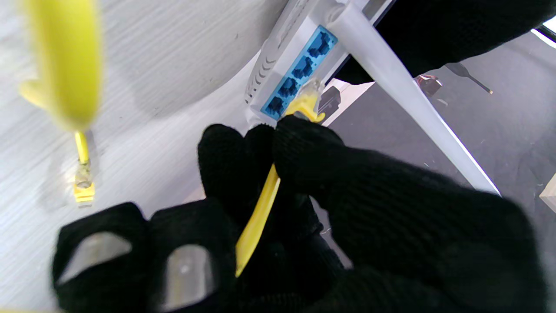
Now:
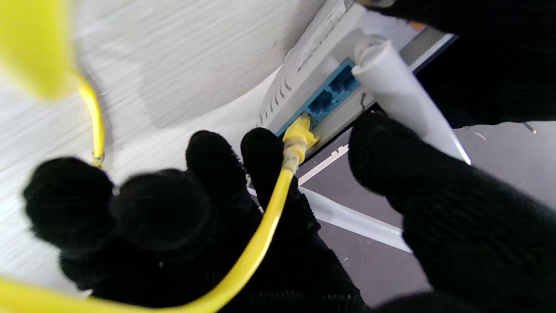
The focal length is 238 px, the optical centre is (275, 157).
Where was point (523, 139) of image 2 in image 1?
[481, 101]
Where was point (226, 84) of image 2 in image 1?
[195, 81]
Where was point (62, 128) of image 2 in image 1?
[45, 140]
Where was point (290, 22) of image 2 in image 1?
[248, 15]
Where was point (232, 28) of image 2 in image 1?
[193, 29]
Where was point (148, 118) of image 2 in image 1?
[125, 121]
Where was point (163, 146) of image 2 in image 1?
[143, 145]
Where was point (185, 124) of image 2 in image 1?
[161, 122]
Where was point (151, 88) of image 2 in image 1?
[124, 92]
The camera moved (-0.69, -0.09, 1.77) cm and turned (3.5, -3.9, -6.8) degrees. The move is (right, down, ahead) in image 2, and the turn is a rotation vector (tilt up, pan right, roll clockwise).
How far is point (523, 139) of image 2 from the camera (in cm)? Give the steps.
Same point in image 1: (481, 101)
Lens distortion: small
Without the rotation = (481, 101) rotated by (-3.5, 3.9, 6.8) degrees = (514, 140)
Disparity in x = 514 - 523 = -9 px, too small to triangulate
Depth by eye: about 52.5 cm
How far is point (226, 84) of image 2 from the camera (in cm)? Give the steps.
Same point in image 1: (195, 81)
Lens distortion: small
Without the rotation = (195, 81) rotated by (-3.5, 3.9, 6.8) degrees = (222, 90)
Disparity in y = 90 - 84 = 6 px, too small to triangulate
Depth by eye: about 18.8 cm
